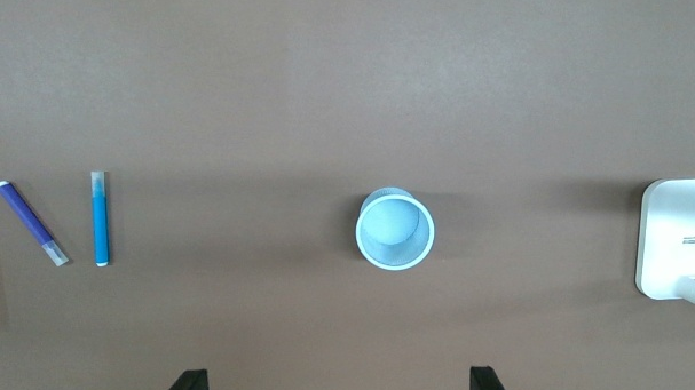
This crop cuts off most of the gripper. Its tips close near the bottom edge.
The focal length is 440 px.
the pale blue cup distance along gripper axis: 43.4 cm
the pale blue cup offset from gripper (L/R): 5.0 cm to the right
